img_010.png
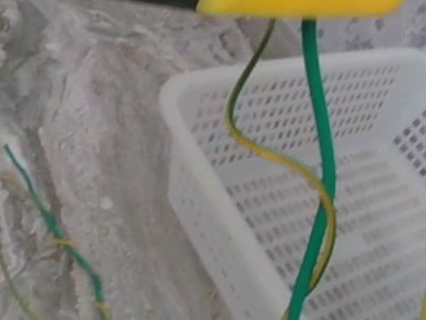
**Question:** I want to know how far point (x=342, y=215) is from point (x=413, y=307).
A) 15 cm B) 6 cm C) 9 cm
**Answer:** C

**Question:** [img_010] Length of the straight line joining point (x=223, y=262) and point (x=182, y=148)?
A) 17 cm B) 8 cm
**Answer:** B

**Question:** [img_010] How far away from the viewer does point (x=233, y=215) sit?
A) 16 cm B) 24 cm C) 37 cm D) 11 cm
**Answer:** C

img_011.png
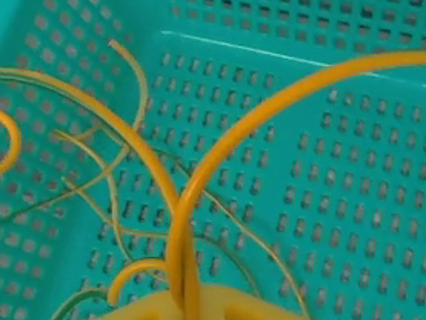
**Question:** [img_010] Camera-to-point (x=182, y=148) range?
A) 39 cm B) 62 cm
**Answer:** A

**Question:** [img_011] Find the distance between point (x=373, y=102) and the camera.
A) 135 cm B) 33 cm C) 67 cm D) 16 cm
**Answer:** B

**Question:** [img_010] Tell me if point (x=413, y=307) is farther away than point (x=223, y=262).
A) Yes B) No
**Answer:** A

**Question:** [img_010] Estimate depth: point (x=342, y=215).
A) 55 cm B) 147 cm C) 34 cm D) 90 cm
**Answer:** A

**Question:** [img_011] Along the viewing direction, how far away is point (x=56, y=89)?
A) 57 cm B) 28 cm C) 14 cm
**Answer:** B

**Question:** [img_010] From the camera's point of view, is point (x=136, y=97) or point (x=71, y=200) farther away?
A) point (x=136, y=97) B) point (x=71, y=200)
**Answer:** A

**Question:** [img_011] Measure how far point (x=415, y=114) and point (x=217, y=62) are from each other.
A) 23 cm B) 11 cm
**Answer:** B

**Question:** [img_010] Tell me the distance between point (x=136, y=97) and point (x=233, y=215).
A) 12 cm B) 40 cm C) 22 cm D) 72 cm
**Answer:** C

